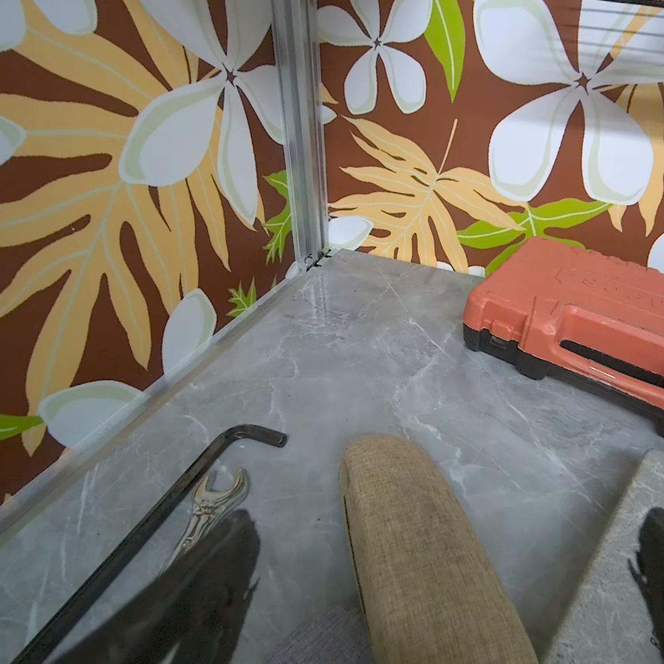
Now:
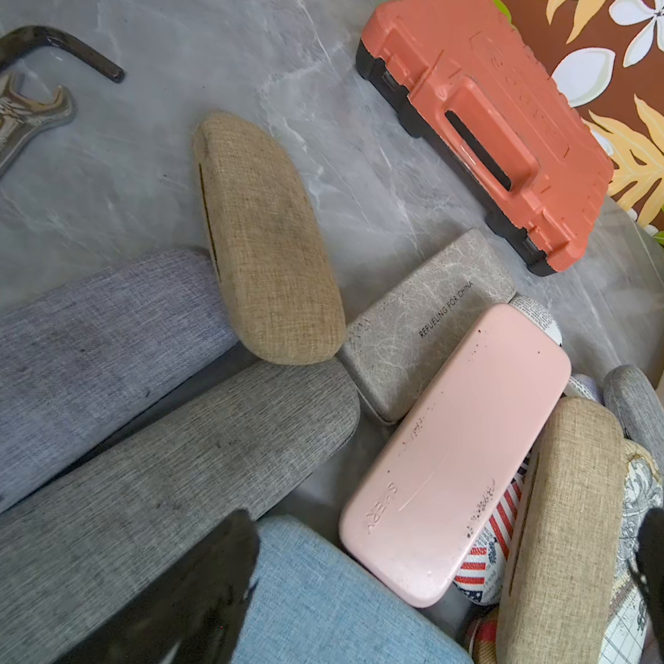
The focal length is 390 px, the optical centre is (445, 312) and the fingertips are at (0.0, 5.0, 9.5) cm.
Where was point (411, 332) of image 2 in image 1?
[638, 644]
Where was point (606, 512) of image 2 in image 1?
out of view
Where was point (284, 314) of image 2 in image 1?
out of view
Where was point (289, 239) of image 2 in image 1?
[440, 553]
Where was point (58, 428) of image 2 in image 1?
out of view
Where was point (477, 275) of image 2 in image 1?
out of view
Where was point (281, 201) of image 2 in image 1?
[423, 507]
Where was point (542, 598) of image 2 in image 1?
out of view
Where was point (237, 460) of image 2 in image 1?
out of view
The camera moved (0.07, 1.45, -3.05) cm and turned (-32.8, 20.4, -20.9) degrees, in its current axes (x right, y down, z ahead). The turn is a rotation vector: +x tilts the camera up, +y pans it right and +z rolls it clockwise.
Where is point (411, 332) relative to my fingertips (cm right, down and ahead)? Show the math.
In image 1: (638, 644)
Lens distortion: small, but non-square pixels can throw off triangulation
Depth by eye: about 26.0 cm
Right of the camera = (x - centre x) * depth / focal length = (411 - 445) * 26.0 / 390 = -2.3 cm
Down from the camera = (y - centre y) * depth / focal length = (332 - 312) * 26.0 / 390 = 1.3 cm
From the fingertips = (right, down, depth) - fingertips = (-2.3, 1.3, 26.0) - (0.0, 5.0, 9.5) = (-2.3, -3.7, 16.5) cm
Between the fingers? no
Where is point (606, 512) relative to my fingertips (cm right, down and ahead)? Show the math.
In image 1: out of view, so can't triangulate
Depth by eye: about 23.9 cm
Right of the camera: about 9.9 cm
Down from the camera: about 11.5 cm
From the fingertips = (right, down, depth) - fingertips = (9.9, 11.5, 23.9) - (0.0, 5.0, 9.5) = (9.9, 6.5, 14.4) cm
Between the fingers? no
